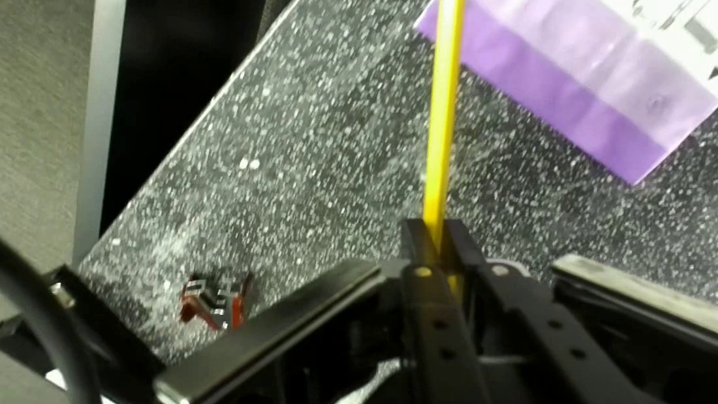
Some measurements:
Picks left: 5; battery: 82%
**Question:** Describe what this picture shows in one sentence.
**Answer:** A black gripper holds a thin yellow stick over a dark speckled surface, with a purple and white packet at the upper right and a small red and silver object at the lower left.

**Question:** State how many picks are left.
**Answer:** There are 5 picks left.

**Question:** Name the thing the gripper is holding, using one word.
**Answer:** Stick

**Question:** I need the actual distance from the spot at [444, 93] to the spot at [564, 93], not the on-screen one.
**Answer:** approximately 17.3 cm

